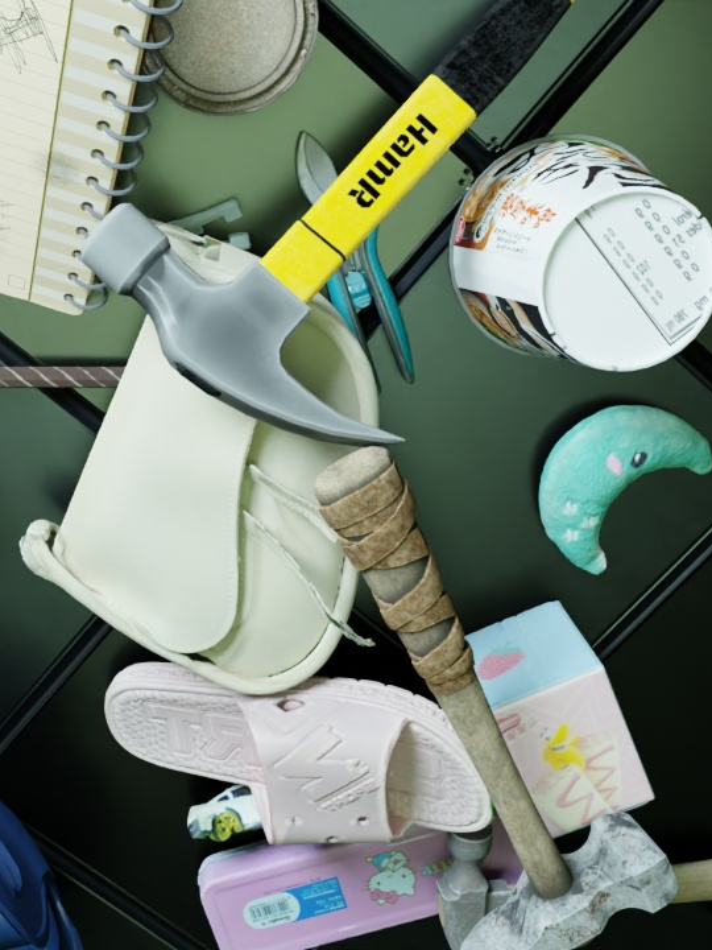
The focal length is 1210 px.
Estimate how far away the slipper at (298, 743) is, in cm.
69.3
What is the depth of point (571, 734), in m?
0.674
